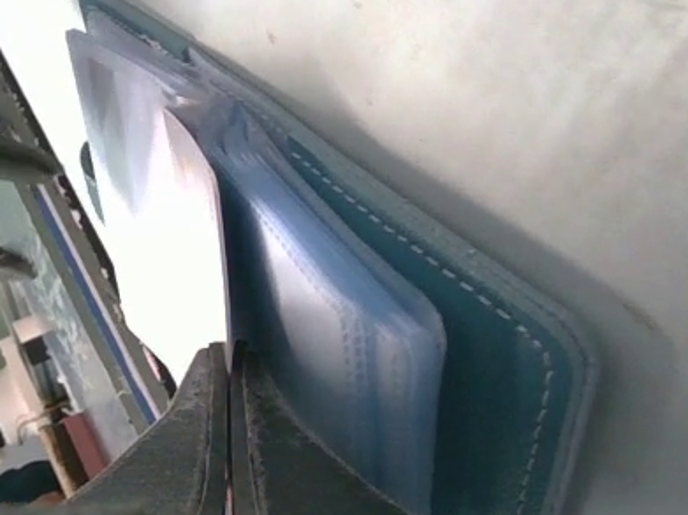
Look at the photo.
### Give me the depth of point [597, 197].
about 8.0 cm

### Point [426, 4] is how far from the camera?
about 8.9 cm

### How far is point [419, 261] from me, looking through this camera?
about 10.3 cm

